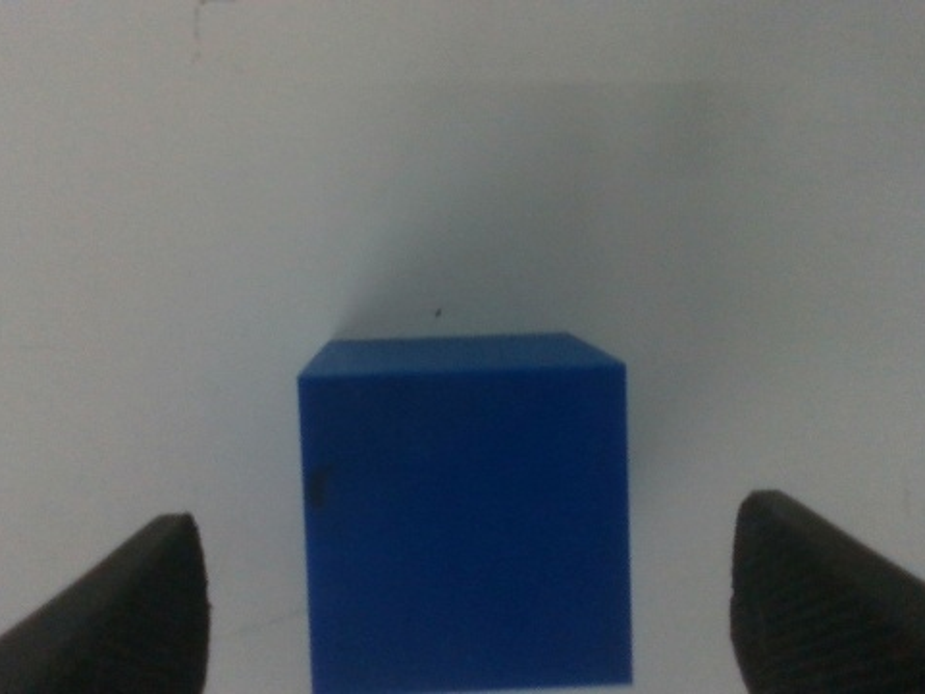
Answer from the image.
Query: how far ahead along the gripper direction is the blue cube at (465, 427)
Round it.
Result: 2 cm
